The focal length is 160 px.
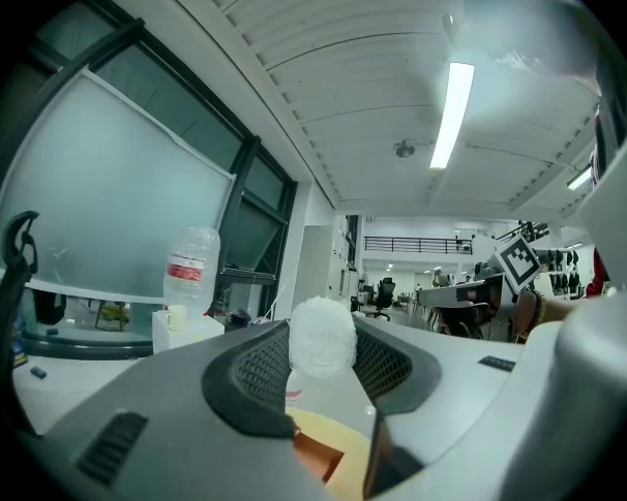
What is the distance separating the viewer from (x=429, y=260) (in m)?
5.701

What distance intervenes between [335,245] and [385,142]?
1460 millimetres

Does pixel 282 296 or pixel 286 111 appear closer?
pixel 286 111

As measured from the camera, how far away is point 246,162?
138.1 cm

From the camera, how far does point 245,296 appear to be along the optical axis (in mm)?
2119

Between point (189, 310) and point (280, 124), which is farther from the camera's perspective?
point (280, 124)

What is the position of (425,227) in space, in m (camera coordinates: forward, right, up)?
(5.905, 4.885, 0.974)

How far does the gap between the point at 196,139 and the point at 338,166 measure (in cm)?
191.2

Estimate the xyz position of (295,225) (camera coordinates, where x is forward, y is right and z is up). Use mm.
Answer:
(2116, -248, 341)

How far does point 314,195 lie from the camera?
90.93 inches

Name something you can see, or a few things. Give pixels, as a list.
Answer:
- rough white cap (323, 333)

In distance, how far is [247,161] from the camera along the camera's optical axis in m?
1.391

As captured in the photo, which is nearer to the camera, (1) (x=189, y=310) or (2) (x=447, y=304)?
(2) (x=447, y=304)

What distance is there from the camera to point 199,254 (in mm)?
637

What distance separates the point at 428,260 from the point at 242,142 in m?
7.272

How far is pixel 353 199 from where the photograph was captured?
314.1 cm

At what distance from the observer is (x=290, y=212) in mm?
2195

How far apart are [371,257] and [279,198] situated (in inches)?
200.62
